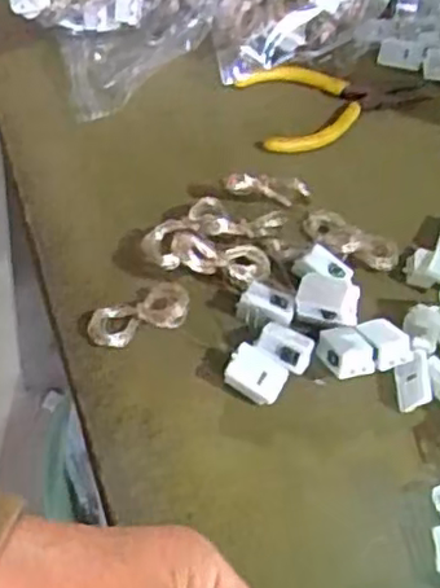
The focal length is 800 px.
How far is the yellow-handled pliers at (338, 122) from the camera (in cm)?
48.5
